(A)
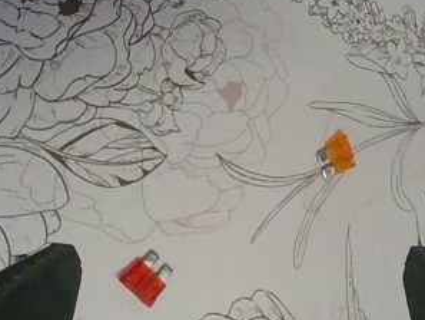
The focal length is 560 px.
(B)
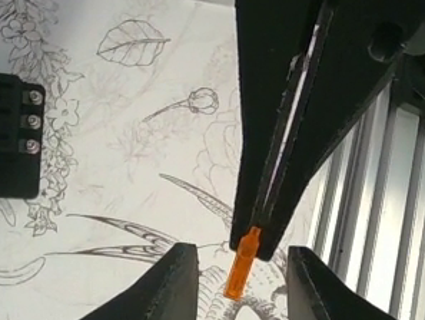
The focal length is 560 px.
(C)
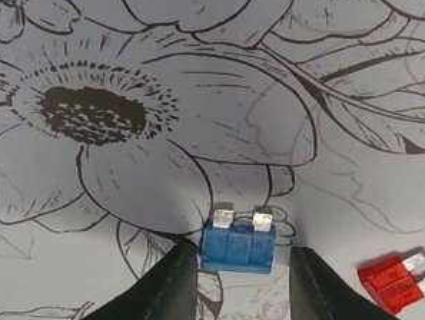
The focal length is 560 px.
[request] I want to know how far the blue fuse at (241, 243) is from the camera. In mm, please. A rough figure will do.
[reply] 145 mm.
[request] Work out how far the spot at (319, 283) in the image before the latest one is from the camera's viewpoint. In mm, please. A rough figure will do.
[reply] 109 mm.
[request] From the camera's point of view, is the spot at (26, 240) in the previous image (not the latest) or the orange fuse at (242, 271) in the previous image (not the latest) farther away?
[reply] The spot at (26, 240) in the previous image (not the latest).
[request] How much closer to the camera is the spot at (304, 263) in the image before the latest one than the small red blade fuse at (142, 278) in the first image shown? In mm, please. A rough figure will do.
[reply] 115 mm.
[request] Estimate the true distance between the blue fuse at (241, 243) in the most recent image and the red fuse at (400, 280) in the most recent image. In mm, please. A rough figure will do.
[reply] 46 mm.
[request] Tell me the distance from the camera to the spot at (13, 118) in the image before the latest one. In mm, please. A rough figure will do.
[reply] 323 mm.
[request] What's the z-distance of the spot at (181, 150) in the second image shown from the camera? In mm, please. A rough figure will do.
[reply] 372 mm.
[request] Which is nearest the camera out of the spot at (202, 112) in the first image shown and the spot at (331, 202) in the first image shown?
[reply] The spot at (202, 112) in the first image shown.
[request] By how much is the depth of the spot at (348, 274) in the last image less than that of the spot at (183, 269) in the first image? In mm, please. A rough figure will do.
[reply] 99 mm.
